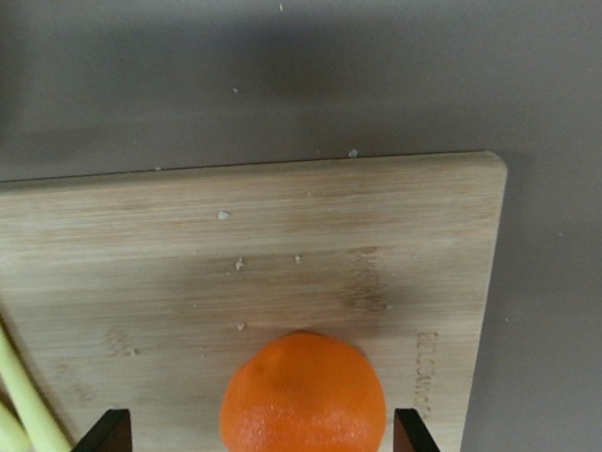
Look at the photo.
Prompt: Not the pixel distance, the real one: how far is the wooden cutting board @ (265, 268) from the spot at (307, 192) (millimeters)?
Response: 40 millimetres

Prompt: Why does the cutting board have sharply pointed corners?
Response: The visible upper-right corner of the cutting board is in fact rounded, not sharply pointed.

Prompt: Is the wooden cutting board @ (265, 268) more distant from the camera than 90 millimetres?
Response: Yes

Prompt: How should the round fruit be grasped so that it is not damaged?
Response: Gently, around its sides

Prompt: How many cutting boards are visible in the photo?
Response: One

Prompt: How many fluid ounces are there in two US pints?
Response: Two US pints equal 32 US fluid ounces.

